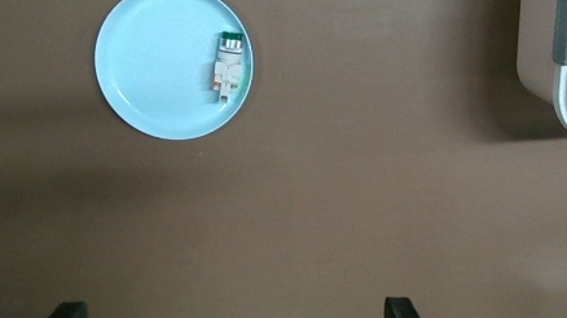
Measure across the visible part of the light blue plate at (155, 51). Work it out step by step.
True size ≈ 18.5 cm
Edges: (95, 61), (253, 61)
Size in pixels = 253 - 95 = 158 px
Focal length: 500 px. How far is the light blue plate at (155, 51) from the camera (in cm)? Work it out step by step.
Distance = focal length · true size / size in pixels = 500 · 18.5 / 158 = 58.5 cm
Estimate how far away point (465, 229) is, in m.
0.677
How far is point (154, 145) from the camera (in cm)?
63.0
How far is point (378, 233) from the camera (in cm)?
67.4
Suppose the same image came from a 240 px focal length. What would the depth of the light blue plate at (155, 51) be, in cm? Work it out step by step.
Distance = focal length · true size / size in pixels = 240 · 18.5 / 158 = 28.1 cm
